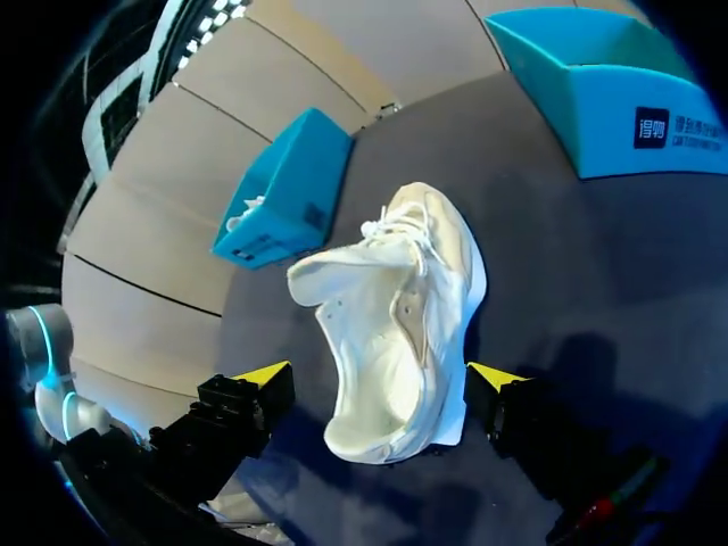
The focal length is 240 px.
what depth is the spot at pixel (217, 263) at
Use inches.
55.2 in.
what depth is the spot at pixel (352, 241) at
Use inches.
15.1 in.
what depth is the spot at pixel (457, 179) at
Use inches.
11.5 in.
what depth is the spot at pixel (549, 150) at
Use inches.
8.4 in.
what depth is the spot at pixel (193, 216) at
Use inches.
50.5 in.
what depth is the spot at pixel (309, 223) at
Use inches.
15.8 in.
